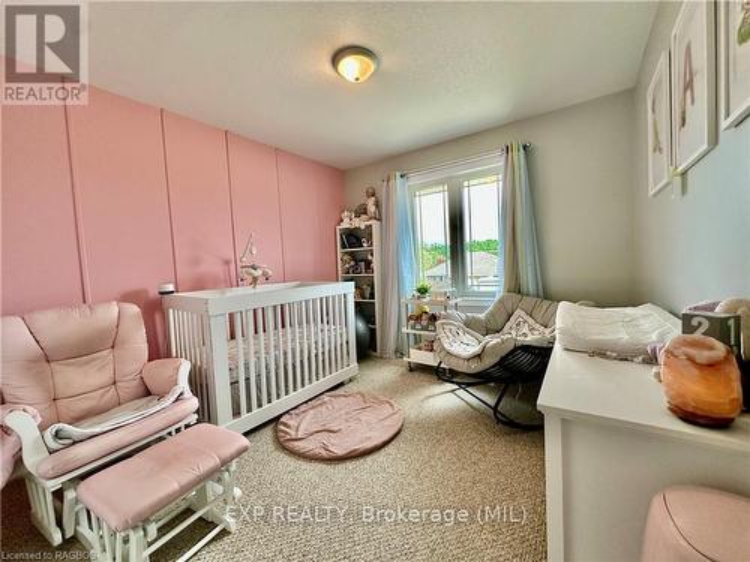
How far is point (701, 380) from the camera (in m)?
0.73
